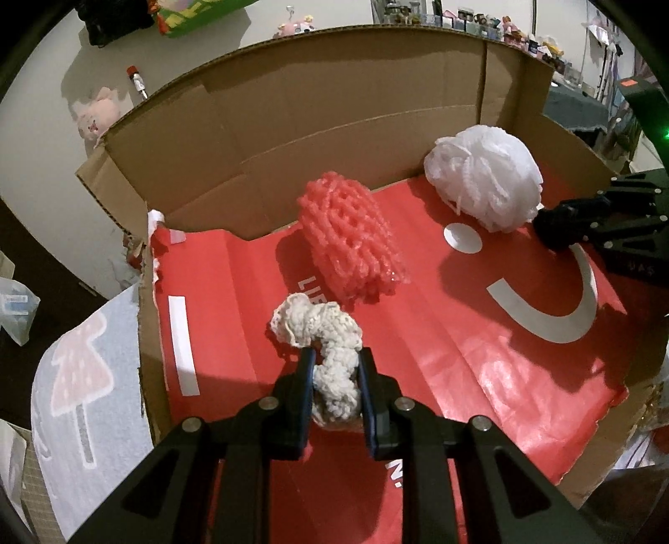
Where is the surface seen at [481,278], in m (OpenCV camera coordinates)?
(0.099, -0.008, 0.153)

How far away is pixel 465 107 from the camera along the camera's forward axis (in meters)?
0.157

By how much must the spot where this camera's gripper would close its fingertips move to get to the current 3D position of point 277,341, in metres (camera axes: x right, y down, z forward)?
(-0.034, -0.005, 0.016)

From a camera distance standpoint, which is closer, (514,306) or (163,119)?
(163,119)

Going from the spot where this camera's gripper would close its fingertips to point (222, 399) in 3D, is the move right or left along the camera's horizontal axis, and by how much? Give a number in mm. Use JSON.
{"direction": "left", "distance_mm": 56}

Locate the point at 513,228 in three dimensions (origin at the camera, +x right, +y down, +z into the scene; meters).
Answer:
(0.139, -0.048, 0.161)

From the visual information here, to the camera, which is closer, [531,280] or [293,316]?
[293,316]

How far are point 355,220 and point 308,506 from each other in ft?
0.495

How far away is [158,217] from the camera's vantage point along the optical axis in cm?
11.1

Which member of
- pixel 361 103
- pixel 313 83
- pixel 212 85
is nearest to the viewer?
pixel 212 85

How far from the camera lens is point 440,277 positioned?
0.158m

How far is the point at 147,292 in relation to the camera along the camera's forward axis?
10.4cm

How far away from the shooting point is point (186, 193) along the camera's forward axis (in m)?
0.137

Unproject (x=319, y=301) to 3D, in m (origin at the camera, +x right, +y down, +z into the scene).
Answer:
(-0.010, 0.007, 0.162)

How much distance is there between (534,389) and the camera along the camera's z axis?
11.2 cm

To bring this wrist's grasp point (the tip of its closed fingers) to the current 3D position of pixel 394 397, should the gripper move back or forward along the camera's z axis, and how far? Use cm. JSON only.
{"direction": "back", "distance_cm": 4.7}

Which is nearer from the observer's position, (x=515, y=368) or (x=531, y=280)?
(x=515, y=368)

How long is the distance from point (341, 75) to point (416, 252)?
0.128 m

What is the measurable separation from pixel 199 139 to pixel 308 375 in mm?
139

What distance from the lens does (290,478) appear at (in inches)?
4.02

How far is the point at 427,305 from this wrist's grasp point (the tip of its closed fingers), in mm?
66

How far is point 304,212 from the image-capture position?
132 millimetres

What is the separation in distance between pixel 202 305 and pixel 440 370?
0.140 meters

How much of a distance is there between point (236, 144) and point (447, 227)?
15.8 cm

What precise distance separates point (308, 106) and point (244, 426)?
0.540 feet

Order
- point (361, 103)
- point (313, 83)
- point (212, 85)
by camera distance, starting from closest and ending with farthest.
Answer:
point (212, 85) < point (313, 83) < point (361, 103)

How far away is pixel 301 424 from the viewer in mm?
73
